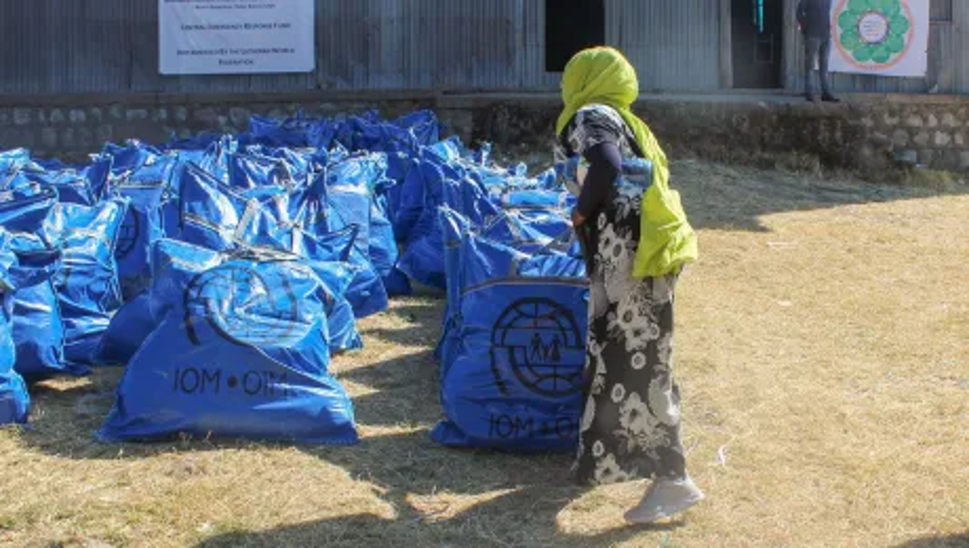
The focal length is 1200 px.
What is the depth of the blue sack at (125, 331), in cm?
533.6
